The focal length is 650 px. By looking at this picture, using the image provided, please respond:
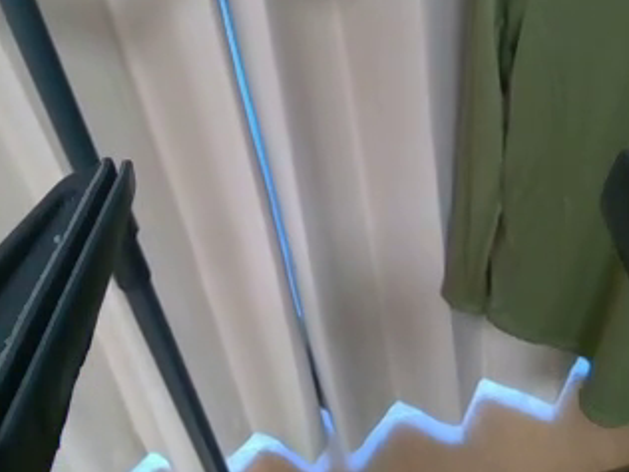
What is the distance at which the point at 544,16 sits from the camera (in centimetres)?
45.2

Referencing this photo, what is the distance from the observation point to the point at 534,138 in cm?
52.4

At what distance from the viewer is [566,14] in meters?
0.442

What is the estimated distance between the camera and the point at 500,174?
1.869ft

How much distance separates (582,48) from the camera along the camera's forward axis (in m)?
0.452

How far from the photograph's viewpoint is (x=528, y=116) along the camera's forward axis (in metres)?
0.514

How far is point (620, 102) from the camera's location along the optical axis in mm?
464
